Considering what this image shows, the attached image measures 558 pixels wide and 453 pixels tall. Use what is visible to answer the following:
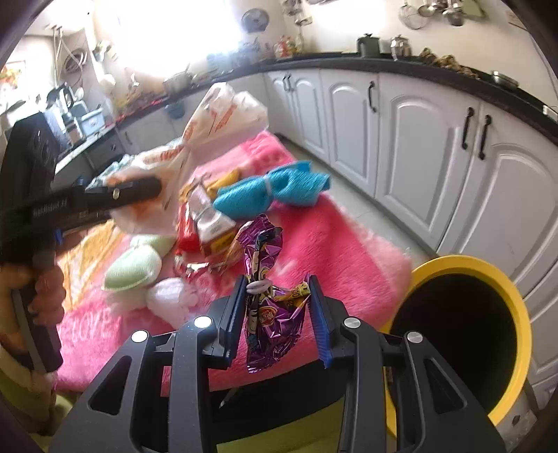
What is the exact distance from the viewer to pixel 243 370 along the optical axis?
160 millimetres

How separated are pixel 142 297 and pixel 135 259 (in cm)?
4.7

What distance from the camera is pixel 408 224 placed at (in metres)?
0.78

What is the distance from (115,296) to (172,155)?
180 mm

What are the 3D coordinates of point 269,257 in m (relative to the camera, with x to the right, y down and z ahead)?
(-0.004, 0.015, 0.111)

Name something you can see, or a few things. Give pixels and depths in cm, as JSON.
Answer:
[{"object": "purple foil snack wrapper", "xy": [274, 331], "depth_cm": 10.4}, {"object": "pink fleece blanket", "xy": [335, 237], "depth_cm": 24.2}, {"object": "blue towel roll", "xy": [269, 192], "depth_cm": 28.3}]

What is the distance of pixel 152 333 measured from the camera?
193 millimetres

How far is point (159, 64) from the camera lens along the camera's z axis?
1336 mm

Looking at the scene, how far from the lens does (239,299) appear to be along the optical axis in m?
0.10

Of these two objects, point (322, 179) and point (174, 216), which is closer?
point (174, 216)

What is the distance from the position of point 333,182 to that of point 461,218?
0.83 meters

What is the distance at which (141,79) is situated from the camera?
1.34m

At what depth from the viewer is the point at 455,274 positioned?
0.23 metres

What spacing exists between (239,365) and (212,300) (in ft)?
0.27

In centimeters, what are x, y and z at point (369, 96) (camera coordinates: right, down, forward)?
(34.3, -49.6, 63.2)

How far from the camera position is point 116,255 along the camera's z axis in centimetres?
30.6

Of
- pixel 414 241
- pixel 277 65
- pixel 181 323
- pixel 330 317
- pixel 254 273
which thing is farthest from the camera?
pixel 277 65
